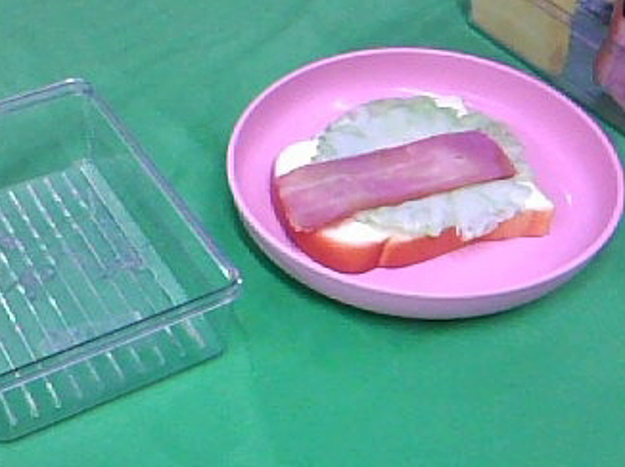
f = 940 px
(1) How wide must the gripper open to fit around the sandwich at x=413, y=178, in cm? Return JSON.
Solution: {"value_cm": 14}
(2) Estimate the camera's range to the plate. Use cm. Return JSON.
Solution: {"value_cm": 49}
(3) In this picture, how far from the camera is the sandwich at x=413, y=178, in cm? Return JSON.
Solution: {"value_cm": 50}
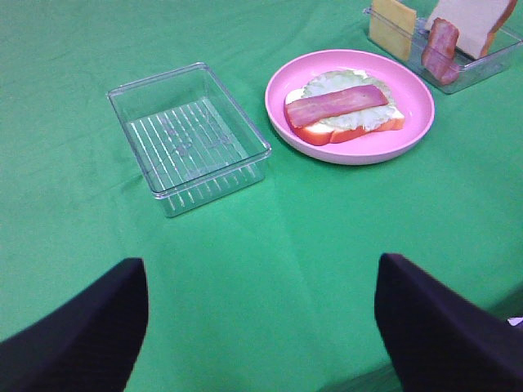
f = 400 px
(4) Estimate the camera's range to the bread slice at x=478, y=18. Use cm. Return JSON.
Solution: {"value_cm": 59}
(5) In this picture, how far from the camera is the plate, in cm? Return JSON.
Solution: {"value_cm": 49}
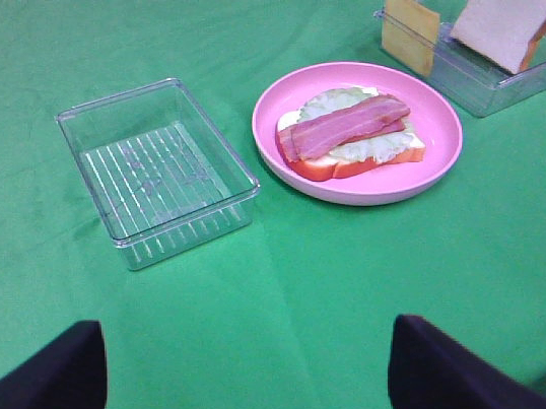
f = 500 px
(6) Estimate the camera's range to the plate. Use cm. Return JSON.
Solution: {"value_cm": 49}
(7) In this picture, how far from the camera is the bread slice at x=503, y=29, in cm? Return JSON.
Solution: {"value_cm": 60}
